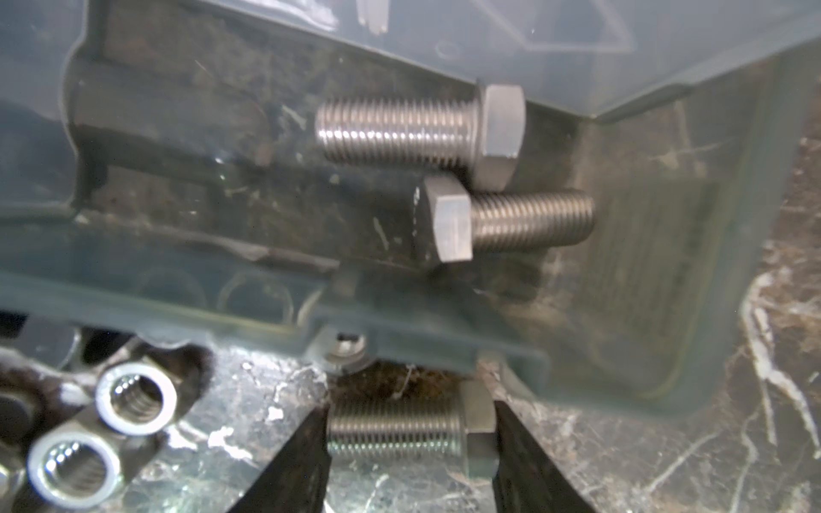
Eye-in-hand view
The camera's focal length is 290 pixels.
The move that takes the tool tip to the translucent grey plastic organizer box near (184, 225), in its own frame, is 65 mm left, 56 mm up and 18 mm forward.
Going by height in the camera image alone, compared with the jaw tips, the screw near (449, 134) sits higher.
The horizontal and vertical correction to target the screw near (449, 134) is 11 mm right and 80 mm up.
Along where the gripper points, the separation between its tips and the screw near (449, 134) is 14 mm.
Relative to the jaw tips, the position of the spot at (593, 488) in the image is lower.
